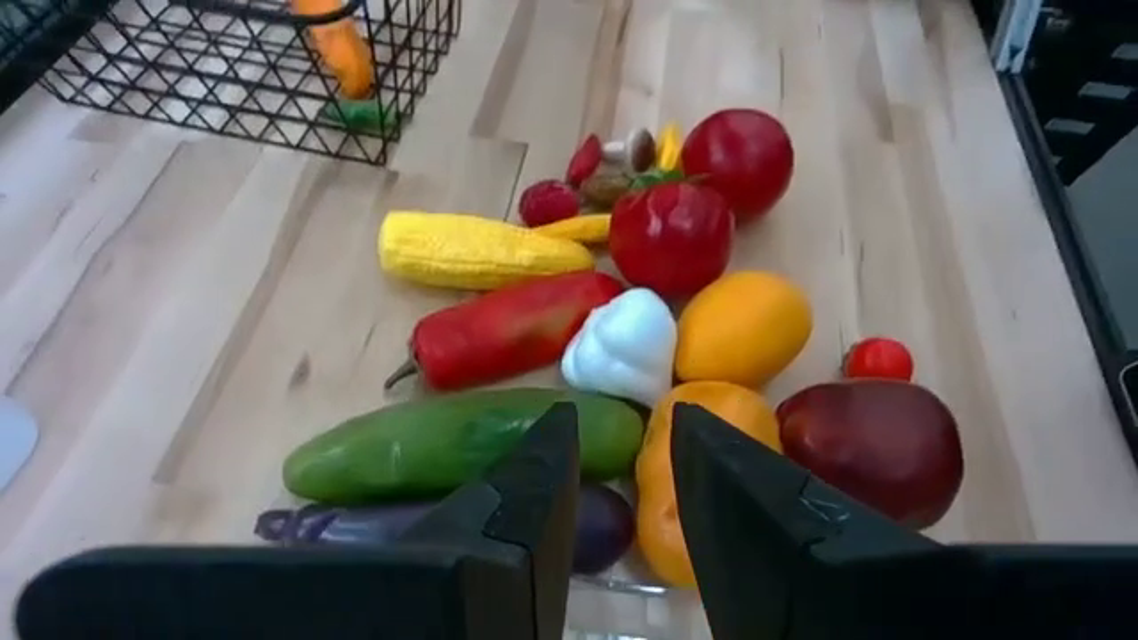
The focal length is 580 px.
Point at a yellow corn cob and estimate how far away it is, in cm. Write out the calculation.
Pixel: (445, 249)
Edge pixels: (380, 242), (592, 266)
Apparent size = √((592 - 380)² + (266 - 242)²) = 213 px
Real size ≈ 11.7 cm
Distance = focal length × real size / apparent size = 580 × 11.7 / 213 = 31.9 cm
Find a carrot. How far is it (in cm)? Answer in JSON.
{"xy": [345, 52], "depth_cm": 40.6}
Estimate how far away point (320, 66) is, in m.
0.432
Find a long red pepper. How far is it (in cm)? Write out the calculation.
Pixel: (491, 338)
Edge pixels: (490, 294), (516, 374)
Apparent size = √((516 - 490)² + (374 - 294)²) = 84 px
Real size ≈ 4.3 cm
Distance = focal length × real size / apparent size = 580 × 4.3 / 84 = 29.7 cm
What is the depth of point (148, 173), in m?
0.371
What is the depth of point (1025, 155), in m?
0.430
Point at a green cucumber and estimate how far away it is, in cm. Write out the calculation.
Pixel: (416, 447)
Edge pixels: (287, 458), (643, 426)
Apparent size = √((643 - 287)² + (458 - 426)²) = 357 px
Real size ≈ 16.3 cm
Distance = focal length × real size / apparent size = 580 × 16.3 / 357 = 26.5 cm
